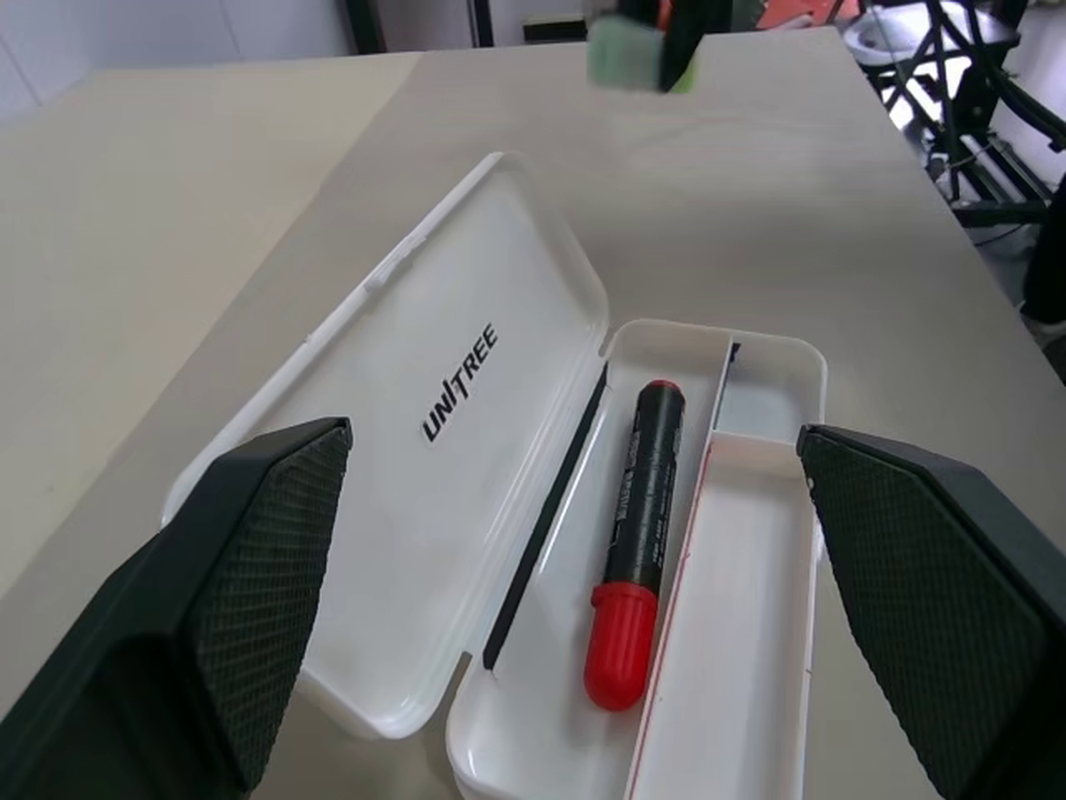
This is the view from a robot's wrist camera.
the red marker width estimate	0.017 m
